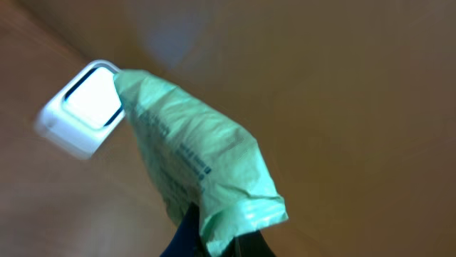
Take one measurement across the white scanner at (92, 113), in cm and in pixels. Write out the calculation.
Actual span ≈ 8.9 cm
Edge pixels: (63, 88), (112, 130)
Apparent span = √((112 − 63)² + (130 − 88)²) = 65 px
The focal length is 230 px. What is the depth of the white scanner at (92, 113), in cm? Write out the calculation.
Depth = focal length × actual span ÷ apparent span = 230 × 8.9 ÷ 65 = 31.5 cm
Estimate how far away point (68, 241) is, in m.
0.319
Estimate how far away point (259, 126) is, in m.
0.405
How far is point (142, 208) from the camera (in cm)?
39.3
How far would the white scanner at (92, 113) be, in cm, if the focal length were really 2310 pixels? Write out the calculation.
Depth = focal length × actual span ÷ apparent span = 2310 × 8.9 ÷ 65 = 316.3 cm
